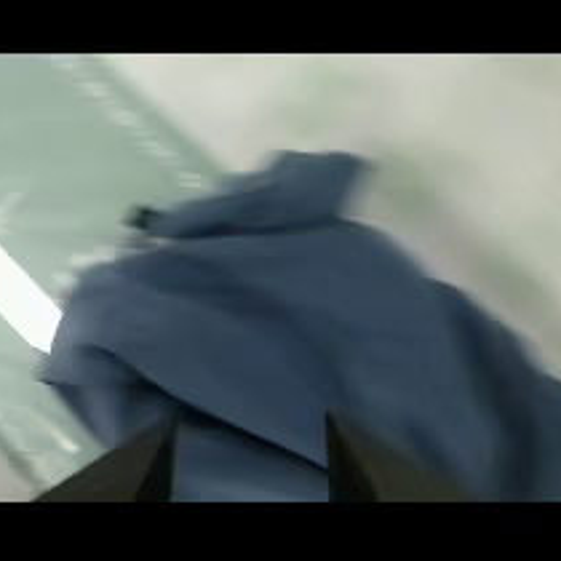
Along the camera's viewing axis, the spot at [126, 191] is 15.7 inches out.
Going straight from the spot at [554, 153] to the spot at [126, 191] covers 9.8 inches.
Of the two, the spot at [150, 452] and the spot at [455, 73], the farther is the spot at [455, 73].
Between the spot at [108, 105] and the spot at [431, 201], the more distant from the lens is the spot at [108, 105].
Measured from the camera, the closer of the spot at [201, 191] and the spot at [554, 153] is the spot at [554, 153].
